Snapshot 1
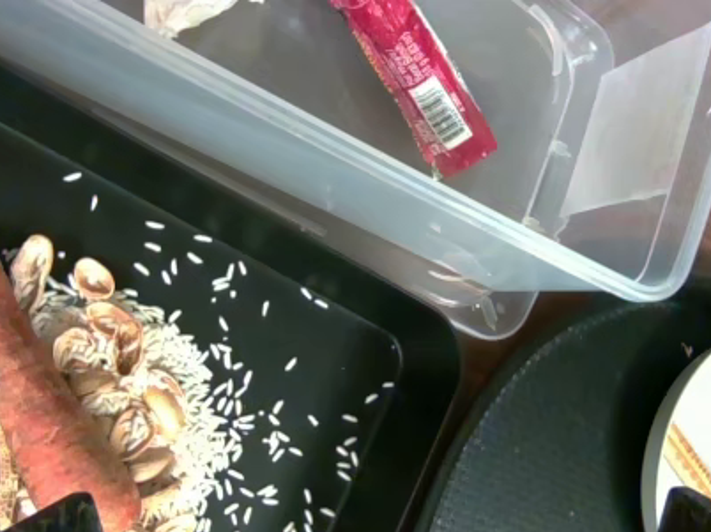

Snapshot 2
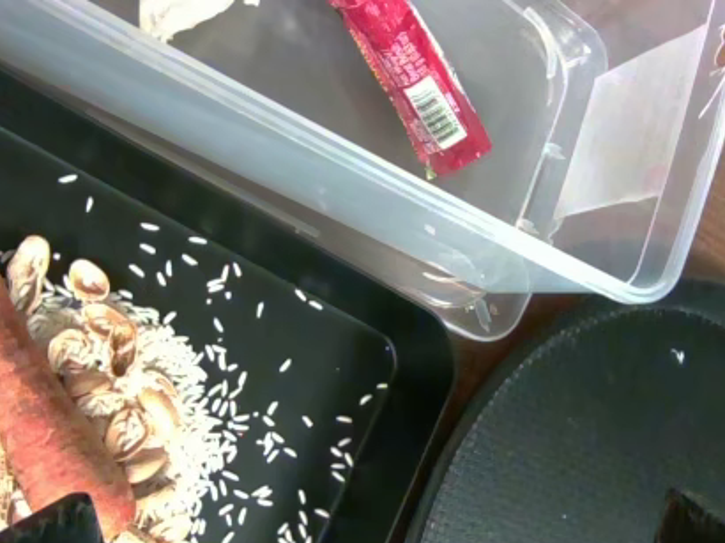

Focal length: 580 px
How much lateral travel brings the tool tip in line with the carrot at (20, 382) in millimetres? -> left 123 mm
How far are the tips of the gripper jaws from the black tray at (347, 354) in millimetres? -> 171 mm
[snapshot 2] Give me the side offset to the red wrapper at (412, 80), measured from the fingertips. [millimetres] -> right 14 mm
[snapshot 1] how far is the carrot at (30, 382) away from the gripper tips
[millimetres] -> 156 mm
